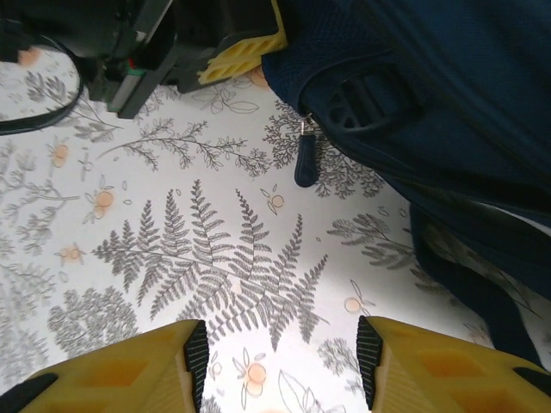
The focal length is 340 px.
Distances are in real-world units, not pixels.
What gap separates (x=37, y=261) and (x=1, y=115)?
132mm

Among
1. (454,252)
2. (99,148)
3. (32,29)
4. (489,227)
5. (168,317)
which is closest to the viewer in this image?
(32,29)

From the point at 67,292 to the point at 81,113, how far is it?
133 mm

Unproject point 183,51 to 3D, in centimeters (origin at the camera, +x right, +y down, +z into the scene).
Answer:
(-3.8, -6.3, 13.6)

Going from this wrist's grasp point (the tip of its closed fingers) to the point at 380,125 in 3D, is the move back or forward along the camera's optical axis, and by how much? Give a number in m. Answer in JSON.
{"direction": "forward", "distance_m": 0.056}

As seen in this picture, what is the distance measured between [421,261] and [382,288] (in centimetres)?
2.5

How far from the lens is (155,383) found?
0.06 m

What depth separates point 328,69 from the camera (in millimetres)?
167

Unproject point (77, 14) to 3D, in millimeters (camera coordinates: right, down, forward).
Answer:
(-69, -66, 113)

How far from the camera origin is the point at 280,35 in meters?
0.17

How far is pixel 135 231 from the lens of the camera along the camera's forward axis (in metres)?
0.22

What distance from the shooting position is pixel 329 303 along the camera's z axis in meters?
0.19

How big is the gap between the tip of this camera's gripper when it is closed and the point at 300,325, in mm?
101

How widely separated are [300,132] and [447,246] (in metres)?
0.11

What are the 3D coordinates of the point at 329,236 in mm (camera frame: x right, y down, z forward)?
(29, 17, 193)

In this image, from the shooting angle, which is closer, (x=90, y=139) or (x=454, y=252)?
(x=454, y=252)

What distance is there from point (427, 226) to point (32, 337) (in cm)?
26.7

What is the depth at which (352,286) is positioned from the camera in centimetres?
18.5

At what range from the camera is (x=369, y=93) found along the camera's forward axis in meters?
0.15

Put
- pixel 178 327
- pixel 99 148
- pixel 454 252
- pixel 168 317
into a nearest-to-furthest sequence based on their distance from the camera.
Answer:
pixel 178 327 < pixel 454 252 < pixel 168 317 < pixel 99 148

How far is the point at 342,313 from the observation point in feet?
0.60

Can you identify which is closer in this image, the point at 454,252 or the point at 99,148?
the point at 454,252

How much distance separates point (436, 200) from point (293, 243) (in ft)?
0.27

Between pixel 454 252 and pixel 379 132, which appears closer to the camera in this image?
pixel 379 132

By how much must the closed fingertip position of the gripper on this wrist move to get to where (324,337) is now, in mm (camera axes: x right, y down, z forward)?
(24, 37, 91)

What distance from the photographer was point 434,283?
0.577ft

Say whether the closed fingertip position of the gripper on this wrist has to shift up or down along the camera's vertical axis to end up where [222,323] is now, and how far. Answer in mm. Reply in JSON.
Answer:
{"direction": "down", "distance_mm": 34}
